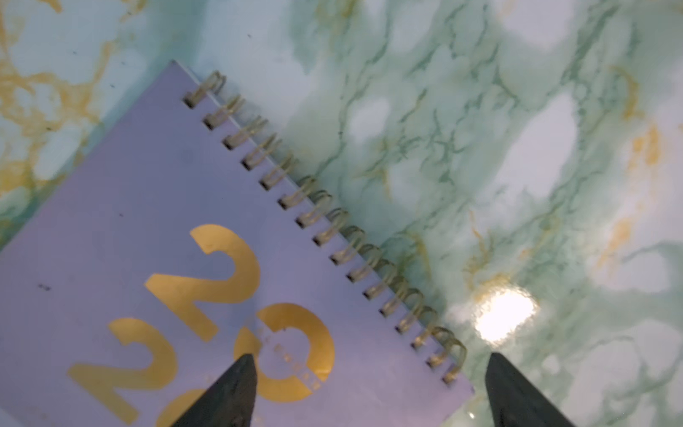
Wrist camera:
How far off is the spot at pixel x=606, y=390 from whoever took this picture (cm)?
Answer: 11.2
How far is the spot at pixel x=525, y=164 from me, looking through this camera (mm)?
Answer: 103
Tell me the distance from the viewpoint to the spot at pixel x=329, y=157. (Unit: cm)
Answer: 10.9
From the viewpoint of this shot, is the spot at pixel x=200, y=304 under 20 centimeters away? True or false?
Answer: true
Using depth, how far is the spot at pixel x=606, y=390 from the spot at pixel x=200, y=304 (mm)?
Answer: 172
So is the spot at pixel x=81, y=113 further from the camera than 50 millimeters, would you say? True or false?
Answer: true
